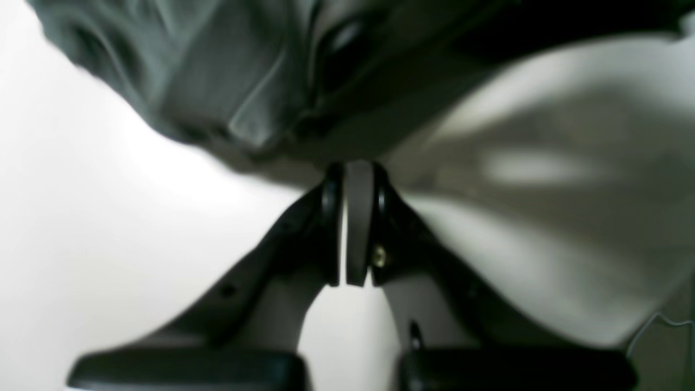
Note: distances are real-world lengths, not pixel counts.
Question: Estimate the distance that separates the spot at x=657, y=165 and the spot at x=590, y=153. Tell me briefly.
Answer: Just about 0.041 m.

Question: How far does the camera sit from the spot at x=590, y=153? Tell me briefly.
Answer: Close to 0.175 m.

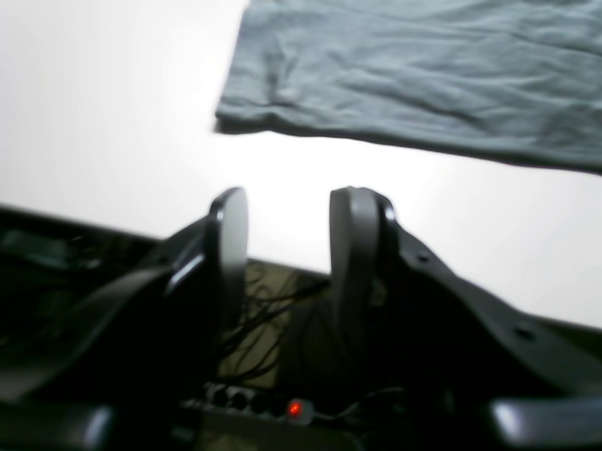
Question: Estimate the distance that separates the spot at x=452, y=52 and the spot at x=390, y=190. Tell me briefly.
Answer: Just about 0.114 m.

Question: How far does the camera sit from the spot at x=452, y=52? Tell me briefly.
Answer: Close to 0.226 m.

